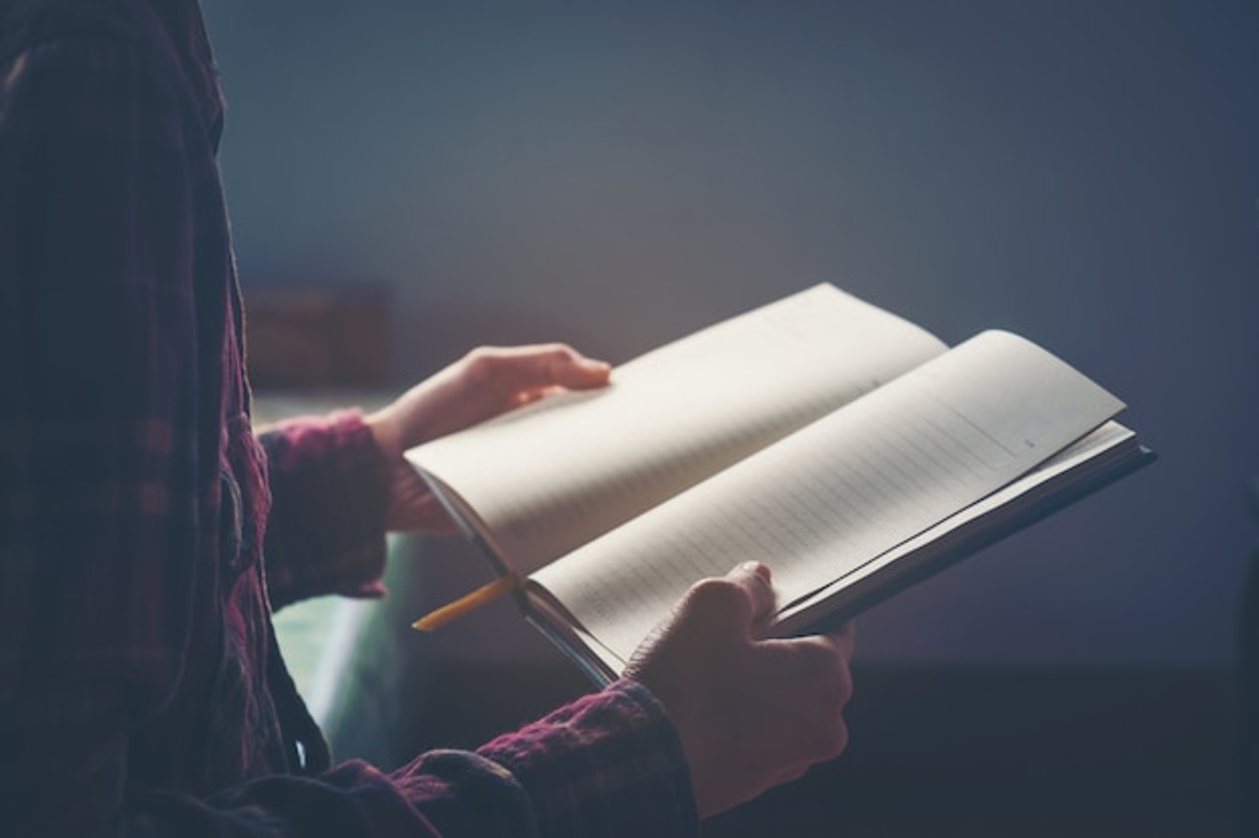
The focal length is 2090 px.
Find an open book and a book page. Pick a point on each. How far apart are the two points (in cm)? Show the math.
Open book: pixel (775, 467), depth ≈ 87.7 cm
Book page: pixel (839, 485), depth ≈ 85.7 cm
Gap across the image ≈ 2.6 cm
Depth gap = 87.7 − 85.7 = 2.0 cm
Distance = √(gap across the image² + depth gap²) = √(2.6² + 2.0²) = 3.3 cm
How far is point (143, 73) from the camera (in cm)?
65.8
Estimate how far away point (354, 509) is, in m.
1.01
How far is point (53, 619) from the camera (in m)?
0.64
